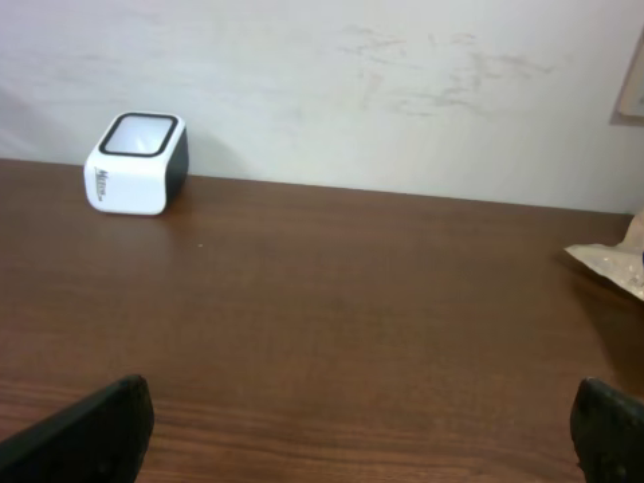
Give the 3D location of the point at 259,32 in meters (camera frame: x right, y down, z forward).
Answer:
(-0.077, -0.261, 0.551)

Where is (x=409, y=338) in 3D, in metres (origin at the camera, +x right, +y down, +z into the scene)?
(0.074, 0.081, 0.359)

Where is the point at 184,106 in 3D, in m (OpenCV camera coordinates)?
(-0.184, -0.182, 0.604)

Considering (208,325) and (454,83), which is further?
(454,83)

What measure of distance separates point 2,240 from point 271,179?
318 mm

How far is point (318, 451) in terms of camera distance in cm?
27.1

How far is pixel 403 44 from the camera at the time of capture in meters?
0.537

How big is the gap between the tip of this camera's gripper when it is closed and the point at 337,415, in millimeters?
216

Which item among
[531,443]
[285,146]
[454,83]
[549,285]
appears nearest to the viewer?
[531,443]

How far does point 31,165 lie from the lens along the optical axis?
2.121ft

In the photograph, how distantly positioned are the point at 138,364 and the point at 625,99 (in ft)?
1.983

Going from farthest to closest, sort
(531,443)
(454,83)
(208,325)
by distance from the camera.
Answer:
1. (454,83)
2. (208,325)
3. (531,443)

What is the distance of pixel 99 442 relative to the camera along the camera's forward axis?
0.265 feet

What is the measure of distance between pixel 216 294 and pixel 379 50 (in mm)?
362

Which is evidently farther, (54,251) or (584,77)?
(584,77)

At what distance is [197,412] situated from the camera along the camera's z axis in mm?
295

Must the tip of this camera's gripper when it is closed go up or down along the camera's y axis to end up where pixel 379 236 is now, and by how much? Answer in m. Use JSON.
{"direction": "up", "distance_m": 0.040}

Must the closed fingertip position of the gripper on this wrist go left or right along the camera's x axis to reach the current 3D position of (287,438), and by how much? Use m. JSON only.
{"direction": "left", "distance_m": 0.029}

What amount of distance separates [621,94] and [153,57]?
604 mm

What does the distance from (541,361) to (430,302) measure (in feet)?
0.352

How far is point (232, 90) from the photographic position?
0.587 m

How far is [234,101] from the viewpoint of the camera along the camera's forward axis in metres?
0.593

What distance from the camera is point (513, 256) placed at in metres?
0.479

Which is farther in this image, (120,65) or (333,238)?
(120,65)

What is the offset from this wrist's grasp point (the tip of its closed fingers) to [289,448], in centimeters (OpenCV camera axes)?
(-2.8, 9.4, 17.8)

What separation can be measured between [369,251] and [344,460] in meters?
0.248

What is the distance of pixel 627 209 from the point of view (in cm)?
59.4
